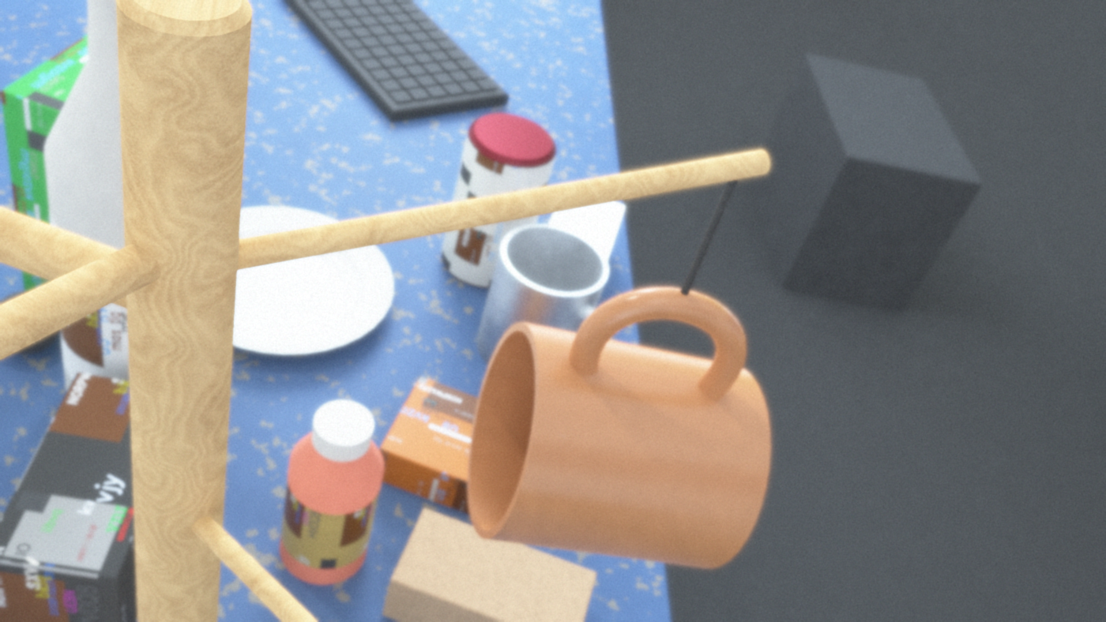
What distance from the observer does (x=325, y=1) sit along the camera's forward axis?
3.439 ft

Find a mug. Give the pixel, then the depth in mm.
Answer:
(621,438), 326 mm

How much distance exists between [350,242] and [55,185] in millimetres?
332

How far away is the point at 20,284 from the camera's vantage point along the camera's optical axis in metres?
0.692

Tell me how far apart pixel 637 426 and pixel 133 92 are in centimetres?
18.9

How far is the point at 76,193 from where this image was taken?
50.0cm

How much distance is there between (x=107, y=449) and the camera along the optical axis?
523 mm

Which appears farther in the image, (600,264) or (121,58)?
(600,264)

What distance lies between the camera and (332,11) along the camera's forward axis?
1.039m

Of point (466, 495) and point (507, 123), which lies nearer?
point (466, 495)

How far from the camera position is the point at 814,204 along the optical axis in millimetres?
2172

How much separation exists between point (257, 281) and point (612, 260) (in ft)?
0.959

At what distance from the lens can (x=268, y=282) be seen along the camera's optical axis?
2.442ft

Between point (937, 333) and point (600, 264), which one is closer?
point (600, 264)

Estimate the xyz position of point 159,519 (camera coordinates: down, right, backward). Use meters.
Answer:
(0.055, -0.103, -0.272)

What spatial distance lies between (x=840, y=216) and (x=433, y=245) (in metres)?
1.500

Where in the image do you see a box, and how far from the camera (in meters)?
[482, 579], 0.567 meters

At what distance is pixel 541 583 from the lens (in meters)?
0.574

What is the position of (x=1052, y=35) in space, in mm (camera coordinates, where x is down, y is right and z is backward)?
(-1044, 1895, -3926)
